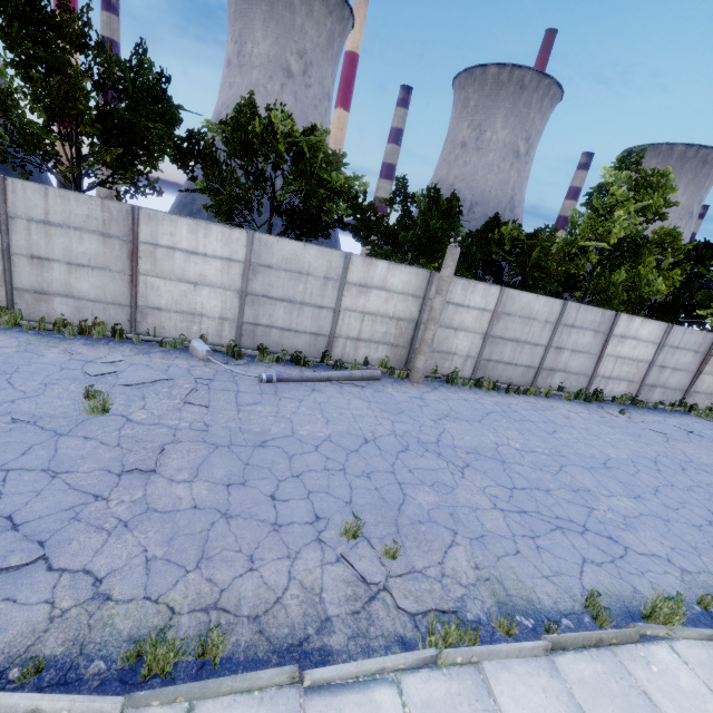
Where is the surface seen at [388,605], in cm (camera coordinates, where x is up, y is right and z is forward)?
(-313, 40, 448)

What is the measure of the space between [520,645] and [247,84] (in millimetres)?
81884

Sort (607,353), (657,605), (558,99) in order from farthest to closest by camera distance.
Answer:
(558,99)
(607,353)
(657,605)

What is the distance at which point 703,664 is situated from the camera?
467 cm

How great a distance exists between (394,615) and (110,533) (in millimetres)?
3745

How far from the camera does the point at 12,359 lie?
805cm

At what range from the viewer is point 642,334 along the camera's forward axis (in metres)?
15.4

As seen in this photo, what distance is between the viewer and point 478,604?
15.7 feet

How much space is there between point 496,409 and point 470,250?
7.49 metres

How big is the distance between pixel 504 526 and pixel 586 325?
37.8ft

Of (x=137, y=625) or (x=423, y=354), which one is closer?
(x=137, y=625)

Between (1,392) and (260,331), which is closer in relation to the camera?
(1,392)

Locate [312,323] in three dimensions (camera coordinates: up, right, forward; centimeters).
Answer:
(110, -148, 1197)

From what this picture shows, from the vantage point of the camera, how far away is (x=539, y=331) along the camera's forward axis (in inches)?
553

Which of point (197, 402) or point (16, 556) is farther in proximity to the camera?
point (197, 402)

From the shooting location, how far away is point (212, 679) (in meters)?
3.39

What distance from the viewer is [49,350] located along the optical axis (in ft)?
28.9

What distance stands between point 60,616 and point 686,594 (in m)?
8.72

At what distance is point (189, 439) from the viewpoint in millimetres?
6730

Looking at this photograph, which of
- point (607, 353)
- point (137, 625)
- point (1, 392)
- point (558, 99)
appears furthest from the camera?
point (558, 99)

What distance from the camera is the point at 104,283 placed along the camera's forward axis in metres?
10.2

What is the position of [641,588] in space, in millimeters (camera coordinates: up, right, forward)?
(-3703, 4538, 5684)

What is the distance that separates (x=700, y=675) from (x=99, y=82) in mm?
21163
